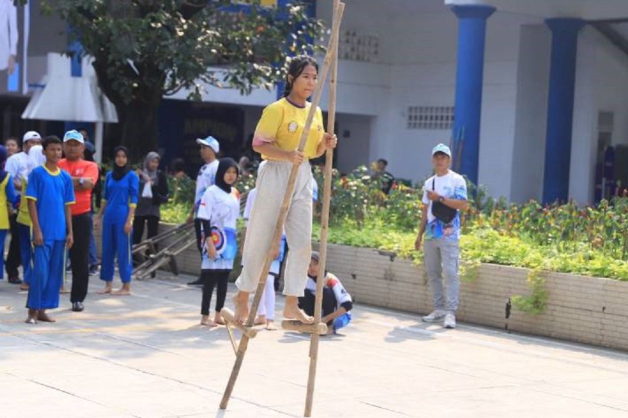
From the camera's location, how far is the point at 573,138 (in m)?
23.7

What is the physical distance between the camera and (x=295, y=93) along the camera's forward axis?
7391mm

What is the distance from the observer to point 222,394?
7843 mm

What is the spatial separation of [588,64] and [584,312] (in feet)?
42.9

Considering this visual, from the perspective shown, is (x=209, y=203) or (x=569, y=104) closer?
(x=209, y=203)

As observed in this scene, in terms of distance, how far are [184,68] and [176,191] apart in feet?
8.87

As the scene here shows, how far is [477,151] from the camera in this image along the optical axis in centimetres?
2040

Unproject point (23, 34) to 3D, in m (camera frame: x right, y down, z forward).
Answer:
(-5.73, -3.43, 22.38)

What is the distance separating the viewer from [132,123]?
1796cm

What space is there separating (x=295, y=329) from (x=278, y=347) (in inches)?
101

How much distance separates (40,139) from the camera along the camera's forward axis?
46.3 feet

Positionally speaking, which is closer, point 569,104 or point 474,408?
point 474,408

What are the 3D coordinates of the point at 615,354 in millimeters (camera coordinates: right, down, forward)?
(2879, 1389, 10809)

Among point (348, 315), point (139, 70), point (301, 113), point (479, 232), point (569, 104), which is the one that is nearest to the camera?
point (301, 113)

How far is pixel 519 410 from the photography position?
25.9 ft

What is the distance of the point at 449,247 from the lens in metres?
12.1

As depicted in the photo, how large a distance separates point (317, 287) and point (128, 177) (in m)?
6.53

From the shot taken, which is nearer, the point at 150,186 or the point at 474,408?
the point at 474,408

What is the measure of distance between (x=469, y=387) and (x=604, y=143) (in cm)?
1613

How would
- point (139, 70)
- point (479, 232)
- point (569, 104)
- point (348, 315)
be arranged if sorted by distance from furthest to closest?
point (569, 104) → point (139, 70) → point (479, 232) → point (348, 315)

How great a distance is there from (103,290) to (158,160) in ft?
10.1

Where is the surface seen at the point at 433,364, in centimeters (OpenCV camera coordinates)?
(102, 133, 970)

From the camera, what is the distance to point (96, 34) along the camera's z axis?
16.3 metres
